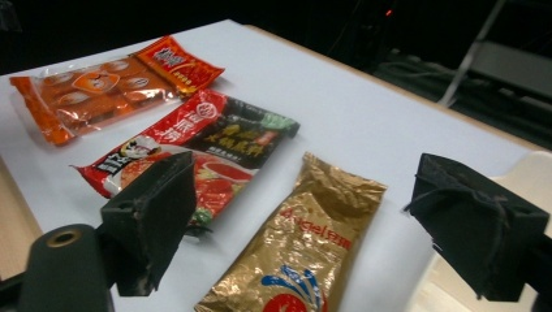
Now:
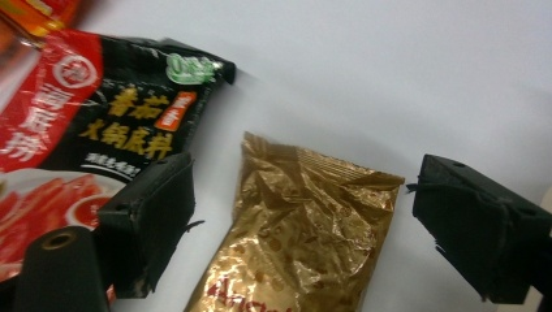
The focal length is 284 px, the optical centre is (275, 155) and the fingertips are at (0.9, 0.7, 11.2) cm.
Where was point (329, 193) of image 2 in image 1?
[346, 189]
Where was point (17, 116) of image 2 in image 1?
[173, 121]
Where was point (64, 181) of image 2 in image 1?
[197, 154]
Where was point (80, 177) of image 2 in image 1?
[205, 154]
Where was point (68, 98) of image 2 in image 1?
[201, 120]
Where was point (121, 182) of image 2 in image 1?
[231, 161]
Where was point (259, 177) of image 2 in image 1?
[311, 173]
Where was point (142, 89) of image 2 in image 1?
[243, 126]
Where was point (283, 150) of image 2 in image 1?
[324, 165]
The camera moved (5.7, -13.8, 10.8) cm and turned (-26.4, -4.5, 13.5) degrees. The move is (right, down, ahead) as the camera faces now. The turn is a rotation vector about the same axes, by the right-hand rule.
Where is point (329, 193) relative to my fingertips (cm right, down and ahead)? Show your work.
Same point in image 1: (346, 189)
Lens distortion: small
Corrected for the turn = (346, 189) rotated by (26.4, 4.5, -13.5) degrees = (366, 32)
Disparity in y = 32 − 193 = -161 px
Pixels from centre = 32 − 155 = -123 px
Depth = (focal length × move down − pixels from centre × move ahead) / disparity = (284 × (-13.8) − (-123) × 10.8) / (-161) = (-3919.2 − (-1328.4)) / (-161) = -2590.8 / (-161) = 16.1 cm
Right of the camera = (x − centre x) × depth / focal length = (329 − 275) × 16.1 / 284 = 3.1 cm
Down from the camera = (y − centre y) × depth / focal length = (193 − 155) × 16.1 / 284 = 2.2 cm
Offset = (right, down, depth) − fingertips = (3.1, 2.2, 16.1) − (0.9, 0.7, 11.2) = (2.2, 1.5, 4.9) cm
Between the fingers? no
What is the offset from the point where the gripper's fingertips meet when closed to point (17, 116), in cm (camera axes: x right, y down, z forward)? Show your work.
Same point in image 1: (173, 121)
Lens distortion: small
Corrected for the turn = (173, 121) rotated by (26.4, 4.5, -13.5) degrees = (161, 2)
Disparity in x = 161 − 17 = 144 px
Pixels from centre = 161 − 275 = -114 px
Depth = (focal length × move right − pixels from centre × move ahead) / disparity = (284 × 5.7 − (-114) × 10.8) / 144 = (1618.8 − (-1231.2)) / 144 = 2850 / 144 = 19.8 cm
Right of the camera = (x − centre x) × depth / focal length = (17 − 275) × 19.8 / 284 = -18.0 cm
Down from the camera = (y − centre y) × depth / focal length = (116 − 155) × 19.8 / 284 = -2.7 cm
Offset = (right, down, depth) − fingertips = (-18.0, -2.7, 19.8) − (0.9, 0.7, 11.2) = (-18.9, -3.4, 8.6) cm
Between the fingers? no
